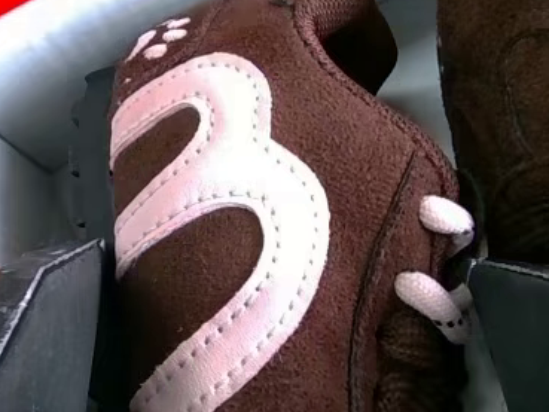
Checking: how far is the shoes seen at (273, 252) from the surface at (130, 238)?
=> 2.8 centimetres
is the surface at (463, 180) more distant from the lens than the shoes seen at (273, 252)
=> yes
I'd like to know the distance between the surface at (543, 158) and the surface at (359, 147).
=> Estimated: 3.1 centimetres.
How far back from the lens is the surface at (188, 329)?
=> Looks like 9.0 centimetres.
Tell me how far it is between the surface at (383, 286) and the surface at (445, 8).
=> approx 6.6 centimetres
Where along the depth axis is the surface at (130, 238), counting from the camera?
=> Close to 10.4 centimetres.
How far from the surface at (188, 329) is the surface at (463, 180)?
=> 5.9 centimetres or so.
Which is the more distant of the surface at (445, 8) and the surface at (359, 147)?
=> That would be the surface at (445, 8).
